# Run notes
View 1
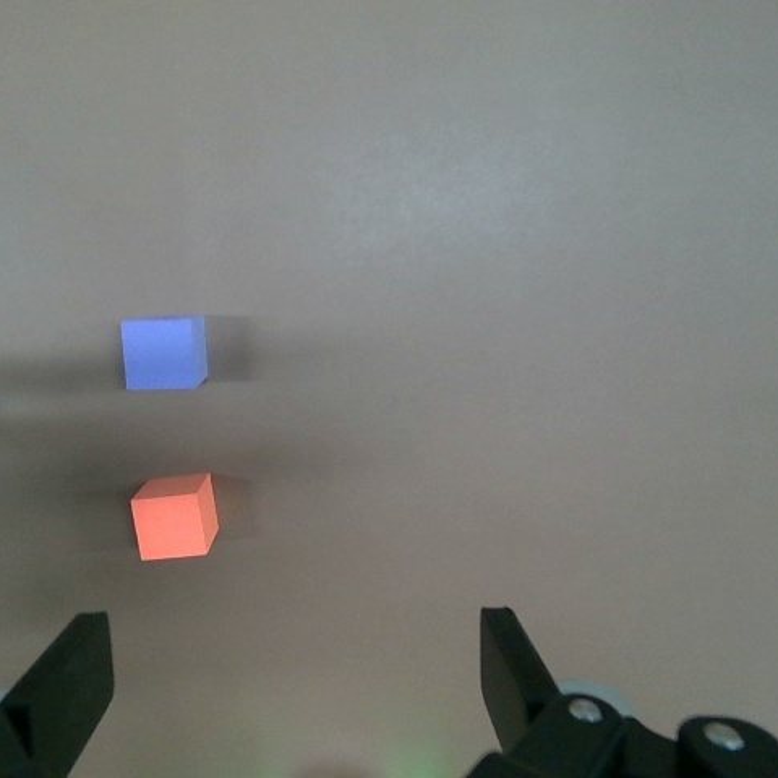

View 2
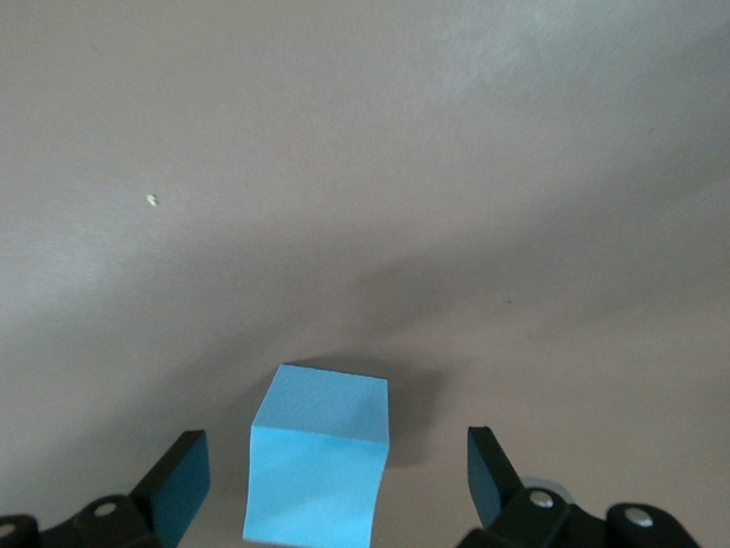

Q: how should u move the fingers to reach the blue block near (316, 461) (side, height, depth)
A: 1.0 centimeters to the left / 2.0 centimeters down / 1.8 centimeters forward
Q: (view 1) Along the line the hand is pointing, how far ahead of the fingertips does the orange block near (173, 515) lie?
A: 39.8 centimeters
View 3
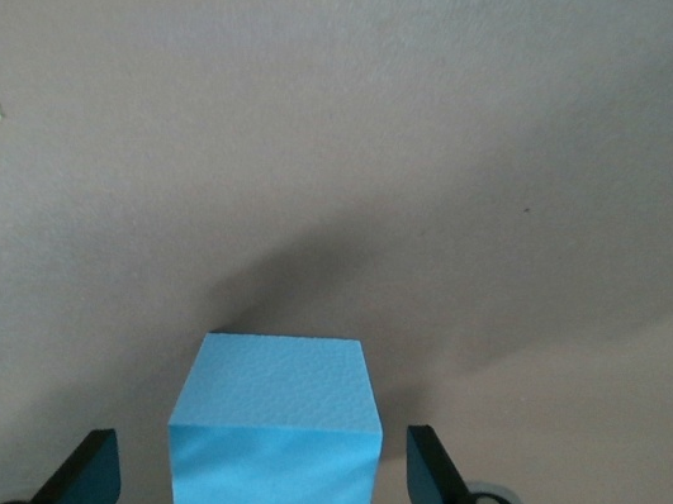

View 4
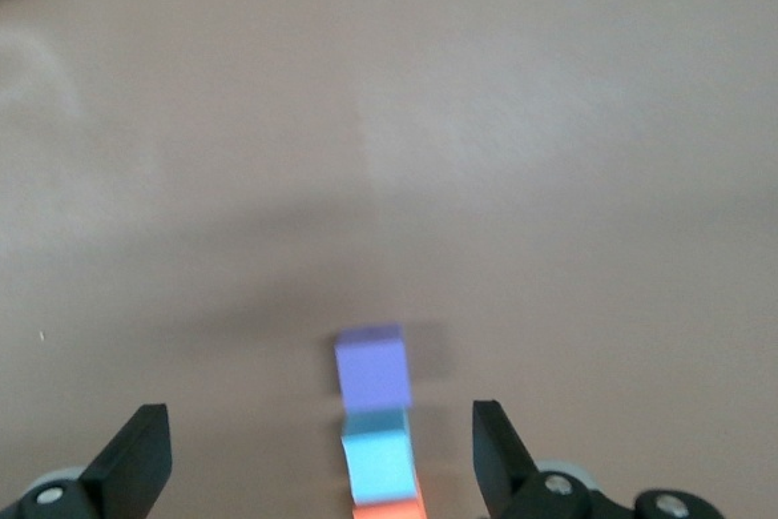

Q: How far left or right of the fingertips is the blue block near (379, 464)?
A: 3.5 centimeters to the right
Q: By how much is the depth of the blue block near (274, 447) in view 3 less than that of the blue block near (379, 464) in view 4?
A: 33.7 centimeters
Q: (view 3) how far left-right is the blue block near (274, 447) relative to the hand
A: 0.5 centimeters to the right
